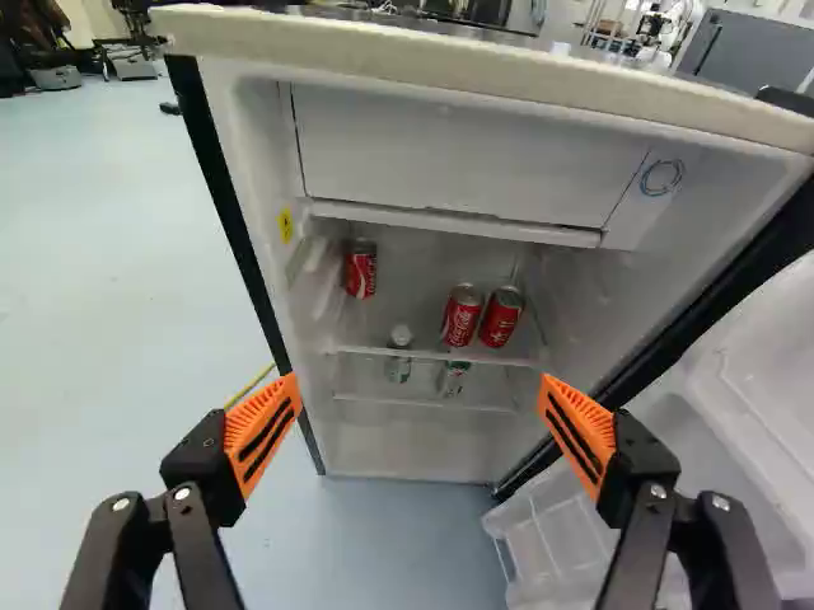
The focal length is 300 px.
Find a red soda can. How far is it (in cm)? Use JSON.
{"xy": [360, 250], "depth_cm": 52.8}
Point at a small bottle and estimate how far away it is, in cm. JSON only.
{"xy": [397, 365], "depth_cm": 63.3}
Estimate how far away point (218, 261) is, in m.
1.230
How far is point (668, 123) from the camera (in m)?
0.197
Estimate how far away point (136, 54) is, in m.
3.195
